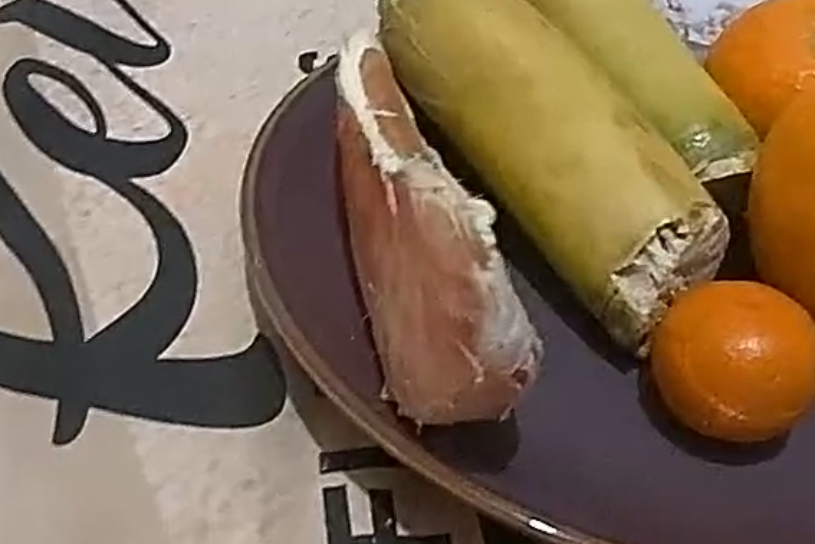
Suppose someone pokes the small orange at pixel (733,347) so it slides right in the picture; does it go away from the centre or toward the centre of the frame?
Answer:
away from the centre
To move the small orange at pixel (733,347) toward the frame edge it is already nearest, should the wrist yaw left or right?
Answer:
left
